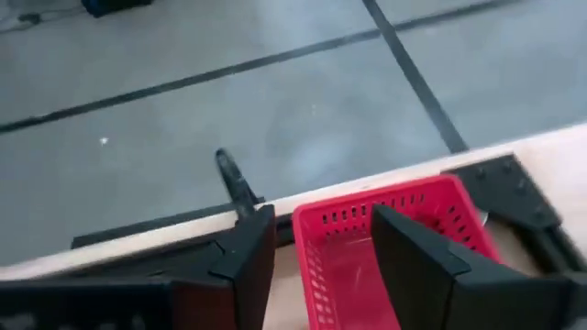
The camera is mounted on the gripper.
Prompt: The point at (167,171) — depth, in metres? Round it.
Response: Approximately 1.25 m.

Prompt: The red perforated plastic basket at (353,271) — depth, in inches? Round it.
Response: Approximately 9 in.

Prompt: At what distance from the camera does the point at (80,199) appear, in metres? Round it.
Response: Approximately 1.24 m.

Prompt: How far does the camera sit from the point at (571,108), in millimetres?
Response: Approximately 1163 mm.

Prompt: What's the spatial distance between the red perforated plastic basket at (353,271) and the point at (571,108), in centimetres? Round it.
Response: Approximately 142 cm.

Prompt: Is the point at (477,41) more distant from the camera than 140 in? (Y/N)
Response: N.

